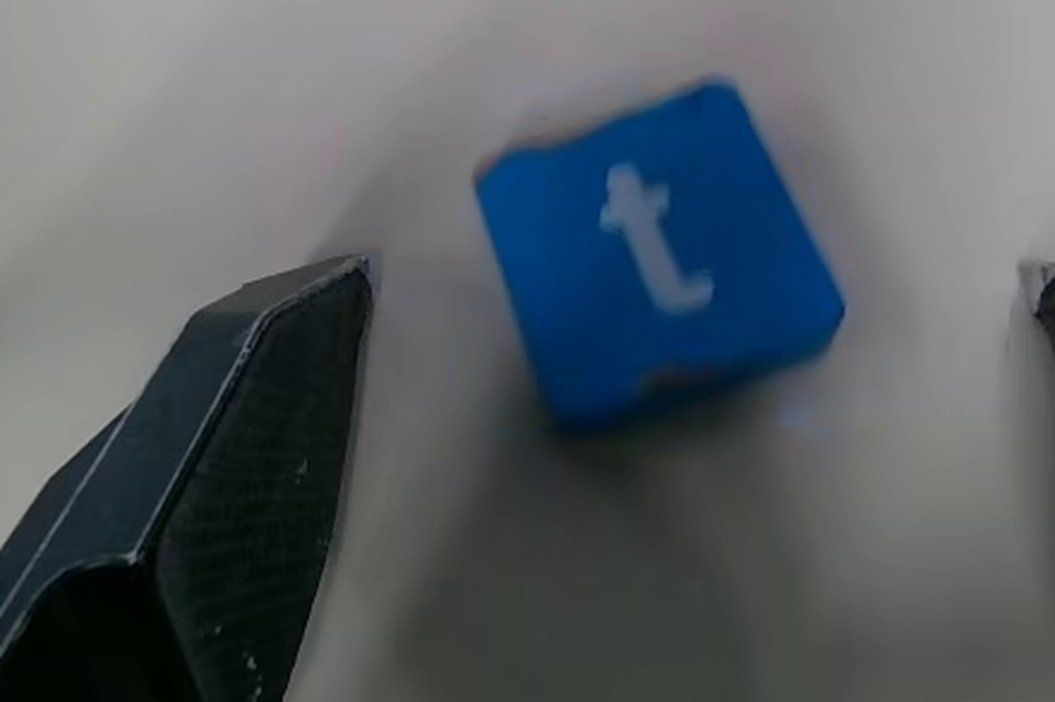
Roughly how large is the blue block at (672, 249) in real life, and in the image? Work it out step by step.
Real span ~ 3.0 cm
Edges: (513, 305), (794, 207)
Span in pixels = sqrt((794 - 513)**2 + (305 - 207)**2) = 298 px
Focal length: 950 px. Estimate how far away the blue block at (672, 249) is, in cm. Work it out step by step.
Distance = focal length * real span / span in pixels = 950 * 3.0 / 298 = 9.6 cm
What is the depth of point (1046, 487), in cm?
9.1
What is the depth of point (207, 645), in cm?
6.2
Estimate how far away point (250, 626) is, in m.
0.068
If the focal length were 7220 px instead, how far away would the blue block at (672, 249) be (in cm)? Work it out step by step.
Distance = focal length * real span / span in pixels = 7220 * 3.0 / 298 = 72.7 cm
